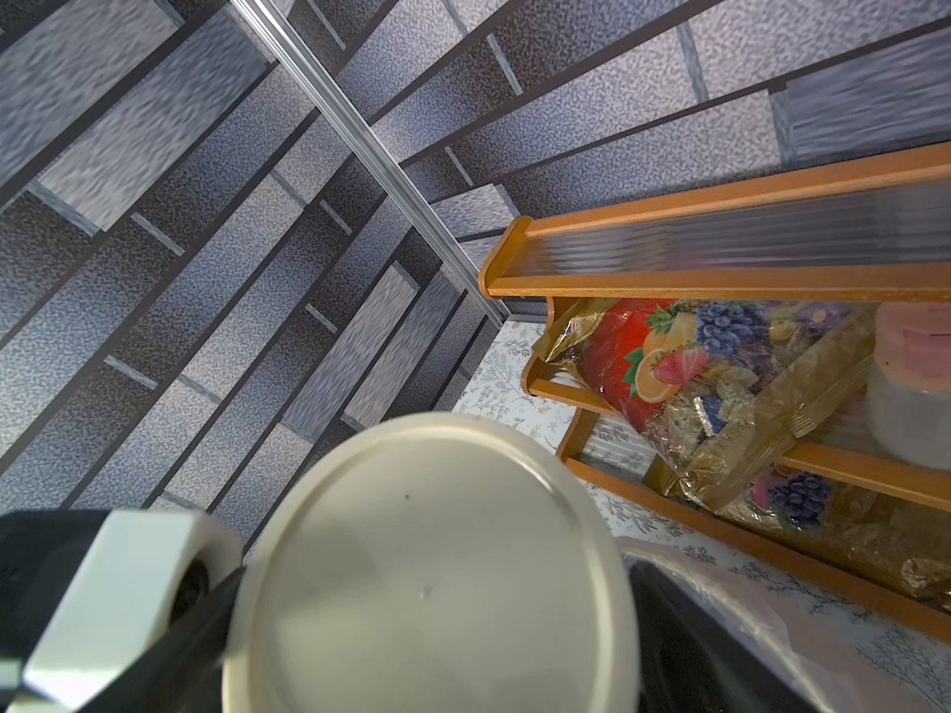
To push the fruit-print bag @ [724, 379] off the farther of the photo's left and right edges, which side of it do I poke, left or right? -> right
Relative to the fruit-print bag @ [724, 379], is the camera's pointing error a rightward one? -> no
